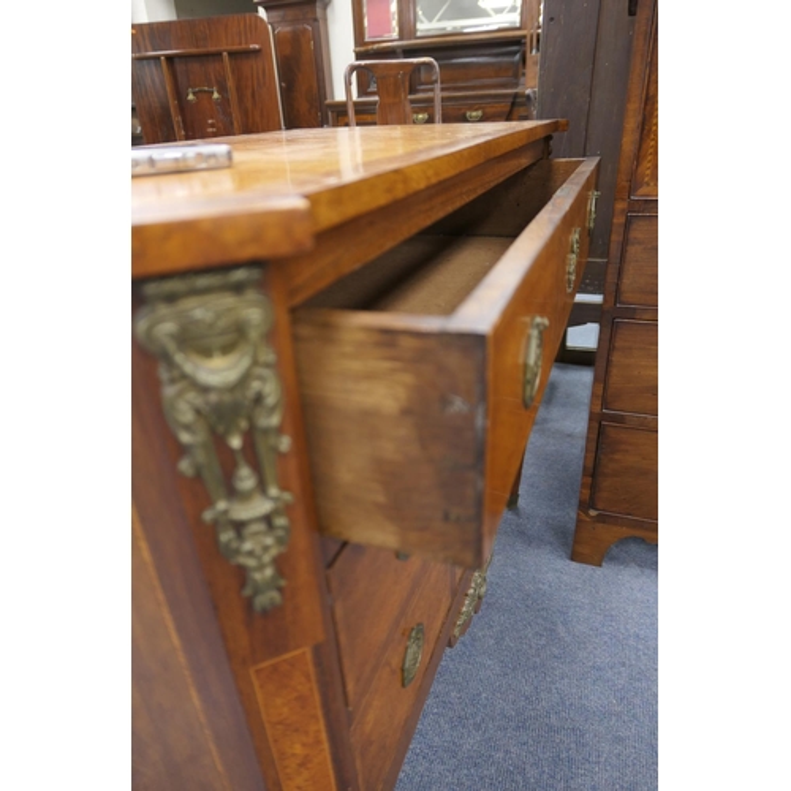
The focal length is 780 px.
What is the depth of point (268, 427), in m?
0.44
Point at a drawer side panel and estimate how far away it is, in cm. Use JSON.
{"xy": [393, 434], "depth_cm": 46.0}
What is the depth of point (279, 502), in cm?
45.9
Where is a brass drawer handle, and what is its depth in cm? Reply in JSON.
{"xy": [533, 359], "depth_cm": 56.2}
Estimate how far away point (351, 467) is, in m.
0.48
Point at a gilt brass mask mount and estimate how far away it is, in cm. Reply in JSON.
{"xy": [223, 410], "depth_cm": 41.5}
